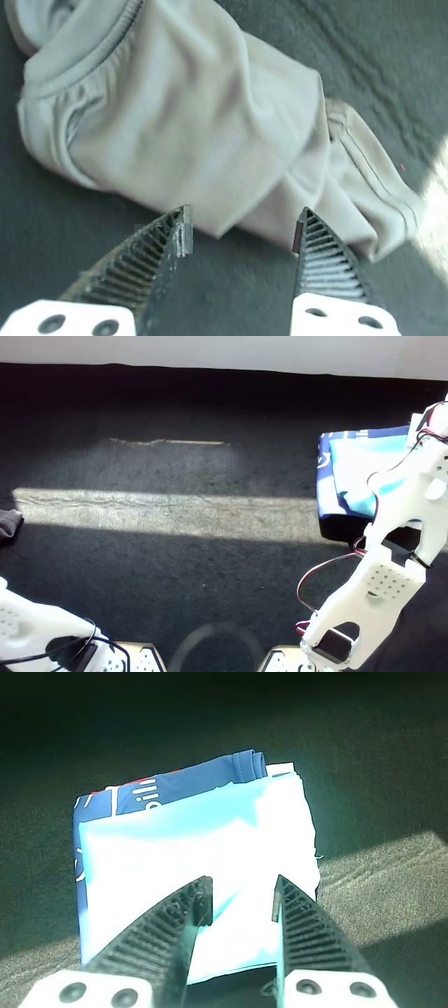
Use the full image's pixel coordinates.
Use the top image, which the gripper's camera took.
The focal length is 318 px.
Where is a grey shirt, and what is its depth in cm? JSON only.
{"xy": [196, 120], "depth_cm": 15.7}
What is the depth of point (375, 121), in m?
0.19
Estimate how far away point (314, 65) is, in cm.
19.1
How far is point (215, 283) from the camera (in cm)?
17.5
